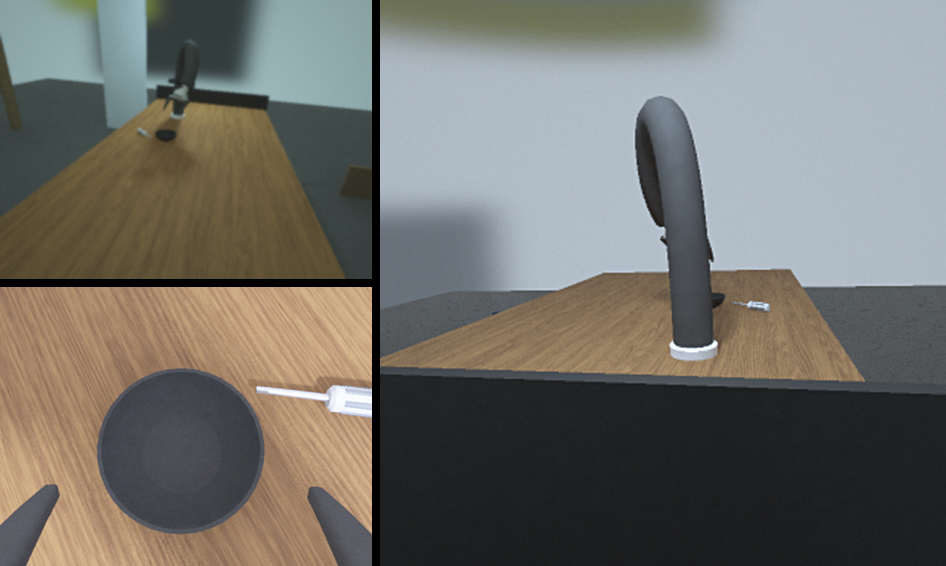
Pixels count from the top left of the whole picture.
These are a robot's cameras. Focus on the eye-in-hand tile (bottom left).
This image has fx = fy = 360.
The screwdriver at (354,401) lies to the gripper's right.
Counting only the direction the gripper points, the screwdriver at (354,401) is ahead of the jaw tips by 13.6 centimeters.
